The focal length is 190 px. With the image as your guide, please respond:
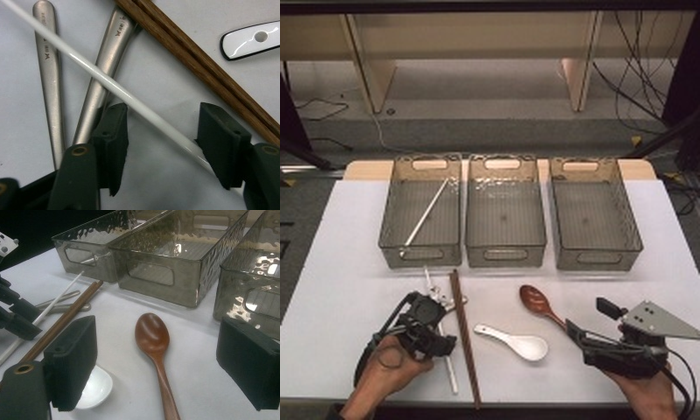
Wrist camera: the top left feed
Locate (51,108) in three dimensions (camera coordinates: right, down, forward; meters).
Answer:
(-0.050, 0.002, 0.109)

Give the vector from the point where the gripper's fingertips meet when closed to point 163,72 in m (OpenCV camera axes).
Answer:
(-0.001, -0.027, 0.001)

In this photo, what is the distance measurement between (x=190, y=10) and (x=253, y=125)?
0.264 feet

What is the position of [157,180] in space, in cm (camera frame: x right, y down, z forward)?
(1.0, 4.3, 10.6)

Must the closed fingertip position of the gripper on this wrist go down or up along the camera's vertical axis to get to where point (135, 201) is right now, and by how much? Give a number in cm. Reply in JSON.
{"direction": "down", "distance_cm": 4.6}

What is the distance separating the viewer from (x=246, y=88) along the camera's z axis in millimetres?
112

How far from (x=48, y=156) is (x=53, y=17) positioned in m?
0.083

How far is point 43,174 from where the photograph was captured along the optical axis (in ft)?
0.355

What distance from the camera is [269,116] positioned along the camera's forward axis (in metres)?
0.108

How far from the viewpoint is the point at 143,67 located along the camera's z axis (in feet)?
0.376

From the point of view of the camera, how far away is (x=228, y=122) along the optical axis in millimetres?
73

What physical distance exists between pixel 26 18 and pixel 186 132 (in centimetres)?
11.8

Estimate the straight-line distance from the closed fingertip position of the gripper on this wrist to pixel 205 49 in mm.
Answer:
49

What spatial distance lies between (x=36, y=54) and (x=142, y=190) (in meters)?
0.101

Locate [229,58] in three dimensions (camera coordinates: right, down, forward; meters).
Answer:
(0.053, -0.028, 0.110)

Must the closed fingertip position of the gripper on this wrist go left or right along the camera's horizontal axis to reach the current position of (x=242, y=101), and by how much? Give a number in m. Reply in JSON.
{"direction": "right", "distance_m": 0.045}

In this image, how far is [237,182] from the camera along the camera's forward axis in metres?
0.070

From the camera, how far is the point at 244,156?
0.066 meters

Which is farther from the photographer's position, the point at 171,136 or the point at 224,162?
the point at 171,136

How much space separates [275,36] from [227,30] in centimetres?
2.6

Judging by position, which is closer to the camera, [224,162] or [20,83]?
[224,162]

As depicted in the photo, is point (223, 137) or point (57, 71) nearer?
point (223, 137)

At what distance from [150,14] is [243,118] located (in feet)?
0.271

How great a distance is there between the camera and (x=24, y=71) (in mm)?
116

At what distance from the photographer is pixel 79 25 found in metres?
0.119
